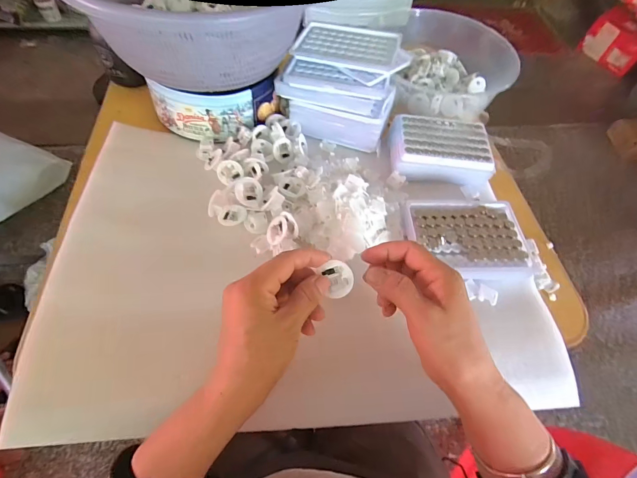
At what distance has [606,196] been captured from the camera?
5.055ft

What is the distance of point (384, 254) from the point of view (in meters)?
0.289

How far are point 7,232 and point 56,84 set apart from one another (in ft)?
3.679

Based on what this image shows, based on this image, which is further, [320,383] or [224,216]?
[320,383]

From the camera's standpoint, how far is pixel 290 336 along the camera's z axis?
0.245 meters

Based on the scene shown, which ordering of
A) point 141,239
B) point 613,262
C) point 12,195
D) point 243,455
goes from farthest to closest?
1. point 613,262
2. point 12,195
3. point 243,455
4. point 141,239

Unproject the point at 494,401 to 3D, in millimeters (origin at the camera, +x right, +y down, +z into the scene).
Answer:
(125, 115, 239)

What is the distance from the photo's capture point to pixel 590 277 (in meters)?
1.274

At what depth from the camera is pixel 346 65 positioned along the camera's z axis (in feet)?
1.399

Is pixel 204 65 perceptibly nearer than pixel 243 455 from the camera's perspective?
Yes

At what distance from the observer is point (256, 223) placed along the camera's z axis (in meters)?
0.396

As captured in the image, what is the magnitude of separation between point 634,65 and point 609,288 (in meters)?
1.624

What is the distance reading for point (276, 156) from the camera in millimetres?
449

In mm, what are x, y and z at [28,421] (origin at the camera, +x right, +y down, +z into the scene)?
(-235, 148, 272)

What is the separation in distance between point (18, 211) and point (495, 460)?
5.079 feet

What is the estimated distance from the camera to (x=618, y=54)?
2025mm

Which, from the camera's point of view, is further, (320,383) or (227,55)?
(320,383)

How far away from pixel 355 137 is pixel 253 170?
151 mm

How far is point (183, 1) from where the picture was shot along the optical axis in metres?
0.461

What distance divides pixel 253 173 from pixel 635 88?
2599 millimetres

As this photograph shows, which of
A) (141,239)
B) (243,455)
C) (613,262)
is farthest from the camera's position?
(613,262)

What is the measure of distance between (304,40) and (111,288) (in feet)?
1.255

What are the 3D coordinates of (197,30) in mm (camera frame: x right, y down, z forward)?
(-128, -222, 356)
